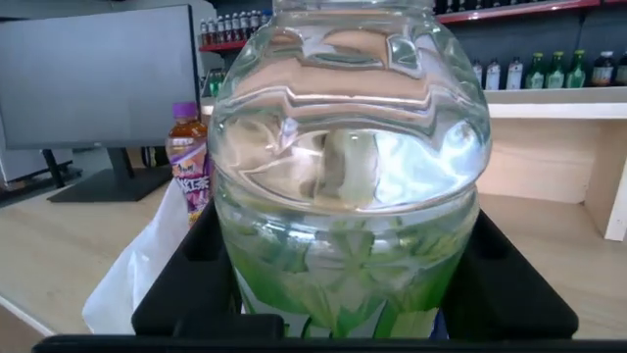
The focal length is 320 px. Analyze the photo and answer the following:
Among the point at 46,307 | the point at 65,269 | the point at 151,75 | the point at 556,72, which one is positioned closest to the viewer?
the point at 46,307

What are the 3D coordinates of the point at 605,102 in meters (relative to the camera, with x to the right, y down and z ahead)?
(0.354, -0.088, 0.389)

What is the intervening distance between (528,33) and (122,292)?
202.4cm

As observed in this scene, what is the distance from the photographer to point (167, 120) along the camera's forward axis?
707mm

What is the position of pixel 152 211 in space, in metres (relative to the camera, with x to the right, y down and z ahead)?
(-0.332, 0.074, 0.657)

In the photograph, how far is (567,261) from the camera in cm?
38.7

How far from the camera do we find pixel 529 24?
162.0cm

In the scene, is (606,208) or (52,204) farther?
(52,204)

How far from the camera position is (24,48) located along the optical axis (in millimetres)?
715

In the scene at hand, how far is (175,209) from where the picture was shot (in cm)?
45.2

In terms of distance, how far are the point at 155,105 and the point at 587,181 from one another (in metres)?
0.818

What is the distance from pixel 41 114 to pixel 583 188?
1097 mm

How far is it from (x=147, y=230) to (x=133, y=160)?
21.88 inches

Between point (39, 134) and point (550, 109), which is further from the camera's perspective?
point (39, 134)

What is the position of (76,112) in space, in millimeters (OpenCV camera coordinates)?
(-551, -146, 739)

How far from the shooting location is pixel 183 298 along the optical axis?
0.071 meters

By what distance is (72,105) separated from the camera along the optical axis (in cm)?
73.7

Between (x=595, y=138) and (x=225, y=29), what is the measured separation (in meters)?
2.007

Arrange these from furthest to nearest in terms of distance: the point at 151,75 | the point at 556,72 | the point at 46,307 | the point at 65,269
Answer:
the point at 556,72, the point at 151,75, the point at 65,269, the point at 46,307

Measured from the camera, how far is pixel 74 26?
69.7 centimetres

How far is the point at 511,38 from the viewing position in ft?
5.512

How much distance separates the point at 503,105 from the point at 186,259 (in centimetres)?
47.8

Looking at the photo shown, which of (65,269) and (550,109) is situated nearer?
(550,109)
